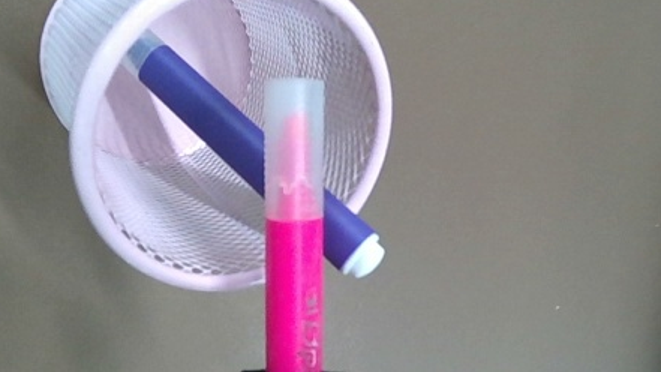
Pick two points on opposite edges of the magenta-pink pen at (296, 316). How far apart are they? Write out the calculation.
Actual span ≈ 1.4 cm
Edges: (266, 316), (323, 316)
Span in pixels = 323 - 266 = 57 px
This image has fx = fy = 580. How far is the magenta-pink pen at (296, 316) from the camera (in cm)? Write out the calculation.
Distance = focal length * actual span / span in pixels = 580 * 1.4 / 57 = 14.2 cm
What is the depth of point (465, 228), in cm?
37.5
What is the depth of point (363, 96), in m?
0.179
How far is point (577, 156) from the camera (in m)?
0.412
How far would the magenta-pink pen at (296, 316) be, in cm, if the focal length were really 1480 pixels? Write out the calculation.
Distance = focal length * actual span / span in pixels = 1480 * 1.4 / 57 = 36.4 cm
